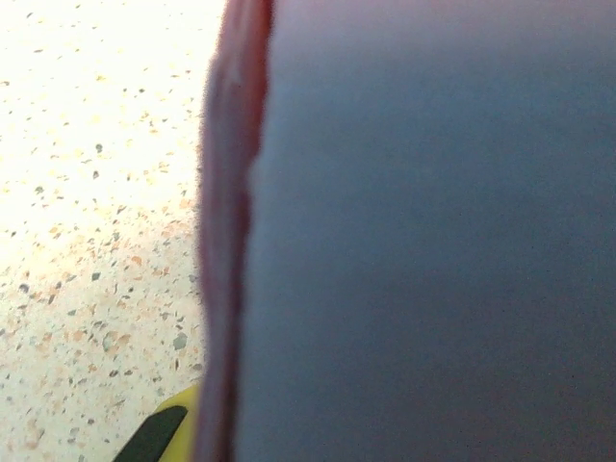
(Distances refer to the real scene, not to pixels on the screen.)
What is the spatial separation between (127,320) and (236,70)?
0.338 ft

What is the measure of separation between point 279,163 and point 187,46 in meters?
0.075

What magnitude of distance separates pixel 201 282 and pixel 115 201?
1.86 inches

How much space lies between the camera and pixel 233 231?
0.125 meters

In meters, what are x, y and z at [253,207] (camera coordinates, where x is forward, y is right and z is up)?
(0.127, -0.018, 0.008)

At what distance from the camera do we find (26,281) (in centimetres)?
12.9

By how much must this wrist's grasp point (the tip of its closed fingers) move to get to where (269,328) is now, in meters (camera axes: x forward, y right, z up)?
(0.018, -0.013, 0.005)

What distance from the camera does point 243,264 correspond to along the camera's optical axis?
12.0 cm

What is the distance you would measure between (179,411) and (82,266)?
90mm

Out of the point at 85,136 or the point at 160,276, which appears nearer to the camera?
the point at 160,276

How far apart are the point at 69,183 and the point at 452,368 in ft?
0.480

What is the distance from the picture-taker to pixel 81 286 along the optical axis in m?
0.126

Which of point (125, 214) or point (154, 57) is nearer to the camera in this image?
point (125, 214)

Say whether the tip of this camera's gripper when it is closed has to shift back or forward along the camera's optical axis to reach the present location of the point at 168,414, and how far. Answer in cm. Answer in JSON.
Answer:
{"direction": "back", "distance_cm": 3.1}

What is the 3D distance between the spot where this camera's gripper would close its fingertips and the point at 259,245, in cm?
4.4

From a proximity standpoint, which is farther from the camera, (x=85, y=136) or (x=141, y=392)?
(x=85, y=136)

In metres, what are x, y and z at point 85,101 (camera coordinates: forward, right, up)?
(0.155, -0.093, 0.054)

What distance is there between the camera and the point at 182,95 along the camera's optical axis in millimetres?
151

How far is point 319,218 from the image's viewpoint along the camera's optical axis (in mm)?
123

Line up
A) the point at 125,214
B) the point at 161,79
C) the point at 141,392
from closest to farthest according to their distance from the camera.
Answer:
the point at 141,392 → the point at 125,214 → the point at 161,79

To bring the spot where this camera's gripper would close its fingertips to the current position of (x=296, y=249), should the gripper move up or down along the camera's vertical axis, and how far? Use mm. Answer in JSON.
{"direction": "up", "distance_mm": 28}

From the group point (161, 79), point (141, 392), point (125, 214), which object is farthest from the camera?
point (161, 79)

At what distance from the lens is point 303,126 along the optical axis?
0.449ft

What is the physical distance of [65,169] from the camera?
0.144 m

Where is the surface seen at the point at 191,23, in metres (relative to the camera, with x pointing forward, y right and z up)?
(0.165, -0.052, 0.092)

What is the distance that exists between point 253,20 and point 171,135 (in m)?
0.062

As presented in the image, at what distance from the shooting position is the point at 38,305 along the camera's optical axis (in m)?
0.125
